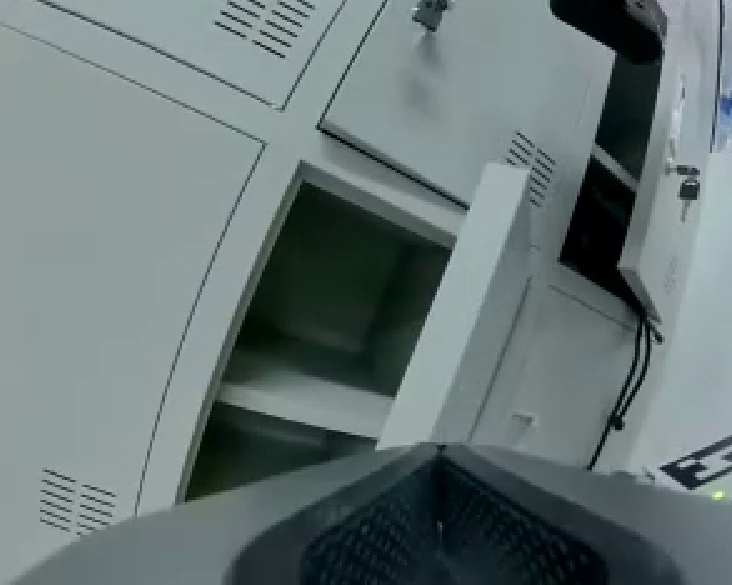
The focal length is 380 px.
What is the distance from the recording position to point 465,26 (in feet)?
1.001

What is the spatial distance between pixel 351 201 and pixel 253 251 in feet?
0.308

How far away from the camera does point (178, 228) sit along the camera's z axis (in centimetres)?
27.3

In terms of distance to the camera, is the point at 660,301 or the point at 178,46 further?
the point at 660,301

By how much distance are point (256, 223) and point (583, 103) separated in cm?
38.8

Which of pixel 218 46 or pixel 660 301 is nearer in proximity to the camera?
pixel 218 46

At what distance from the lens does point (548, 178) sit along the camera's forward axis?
362 mm

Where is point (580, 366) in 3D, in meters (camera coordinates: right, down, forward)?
(0.256, 0.093, 0.408)

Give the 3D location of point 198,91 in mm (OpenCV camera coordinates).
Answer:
(-133, -151, 262)

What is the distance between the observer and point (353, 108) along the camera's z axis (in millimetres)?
287

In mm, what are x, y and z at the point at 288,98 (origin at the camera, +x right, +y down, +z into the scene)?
(-66, -154, 283)

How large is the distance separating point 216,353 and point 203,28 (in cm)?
25.7

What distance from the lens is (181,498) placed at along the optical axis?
0.304 meters

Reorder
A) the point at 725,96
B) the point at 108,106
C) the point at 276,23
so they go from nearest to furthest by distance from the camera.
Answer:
the point at 108,106
the point at 276,23
the point at 725,96

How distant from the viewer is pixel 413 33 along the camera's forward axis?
292 mm

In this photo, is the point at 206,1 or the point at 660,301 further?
the point at 660,301

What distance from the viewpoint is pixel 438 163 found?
0.316 meters

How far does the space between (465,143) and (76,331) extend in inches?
14.14

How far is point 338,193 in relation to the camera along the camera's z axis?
0.318m

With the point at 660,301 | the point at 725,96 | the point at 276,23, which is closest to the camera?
the point at 276,23

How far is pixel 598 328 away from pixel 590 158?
0.246 m

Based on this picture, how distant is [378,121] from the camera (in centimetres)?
29.3

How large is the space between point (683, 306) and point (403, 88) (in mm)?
537
